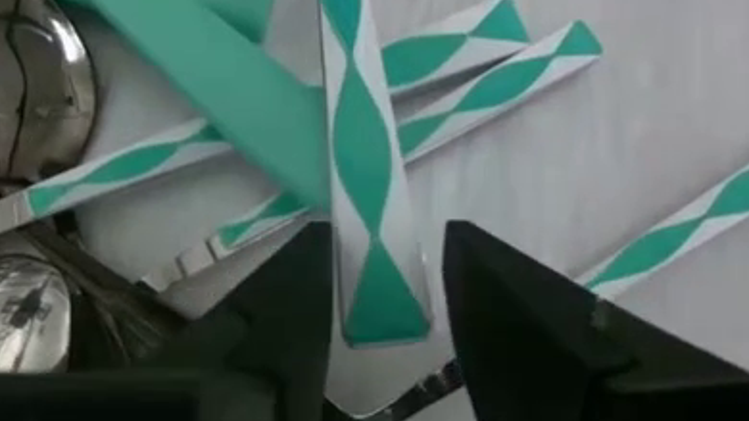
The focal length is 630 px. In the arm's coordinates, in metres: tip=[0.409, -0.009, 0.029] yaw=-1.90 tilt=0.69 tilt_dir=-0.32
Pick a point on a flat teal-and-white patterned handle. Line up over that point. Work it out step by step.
Flat teal-and-white patterned handle: at (354, 118)
Where the gripper would land: (386, 243)
Error right in the image ≈ -0.006 m
Error up in the image ≈ 0.021 m
Image right, in the arm's axes = (cos(yaw), sin(yaw)) = (cos(-1.90), sin(-1.90)) = (-0.323, -0.946)
Image up, in the arm's axes = (-sin(yaw), cos(yaw)) = (0.946, -0.323)
Move = error right × image right + error up × image up = -0.006 × (-0.323, -0.946) + 0.021 × (0.946, -0.323) = (0.022, -0.001) m
Target = tip + move = (0.409, -0.009) + (0.022, -0.001) = (0.431, -0.010) m
Length of the move = √(0.022² + (-0.001)²) = 0.022 m
Lined up before the move (within 0.02 m)? 0.022 ≥ 0.02, so no
